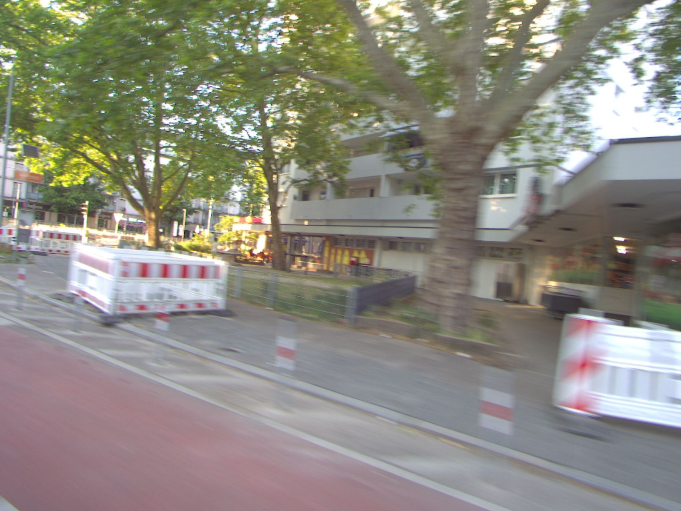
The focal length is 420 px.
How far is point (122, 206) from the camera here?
2791 inches

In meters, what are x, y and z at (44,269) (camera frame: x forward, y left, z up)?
(12.46, 9.00, -0.42)

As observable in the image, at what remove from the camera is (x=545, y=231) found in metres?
13.7

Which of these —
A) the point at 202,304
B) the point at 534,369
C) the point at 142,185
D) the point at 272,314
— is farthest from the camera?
the point at 142,185

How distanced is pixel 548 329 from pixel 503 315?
2.48 m

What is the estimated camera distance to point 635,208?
784 centimetres

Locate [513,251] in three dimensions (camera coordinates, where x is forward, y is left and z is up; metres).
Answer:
(21.01, -8.48, 0.21)

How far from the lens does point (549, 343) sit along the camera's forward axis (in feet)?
29.5

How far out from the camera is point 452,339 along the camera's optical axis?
7451mm

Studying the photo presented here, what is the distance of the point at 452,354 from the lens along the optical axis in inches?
279

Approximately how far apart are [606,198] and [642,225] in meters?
3.79

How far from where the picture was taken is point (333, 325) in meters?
8.79

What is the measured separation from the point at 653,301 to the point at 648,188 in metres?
3.54

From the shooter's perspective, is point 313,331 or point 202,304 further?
point 202,304

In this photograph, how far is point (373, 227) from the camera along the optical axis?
25.2 m

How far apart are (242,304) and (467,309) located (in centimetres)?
553

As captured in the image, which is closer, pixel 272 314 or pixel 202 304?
pixel 202 304

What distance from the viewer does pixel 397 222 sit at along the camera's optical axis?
26246mm

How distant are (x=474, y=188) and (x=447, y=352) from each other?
2.80m

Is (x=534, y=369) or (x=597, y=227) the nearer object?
(x=534, y=369)

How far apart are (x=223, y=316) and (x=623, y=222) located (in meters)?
9.45

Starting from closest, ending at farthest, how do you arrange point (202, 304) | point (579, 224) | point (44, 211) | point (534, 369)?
point (534, 369) < point (202, 304) < point (579, 224) < point (44, 211)

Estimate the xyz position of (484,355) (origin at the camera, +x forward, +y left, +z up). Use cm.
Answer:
(724, -247, -165)
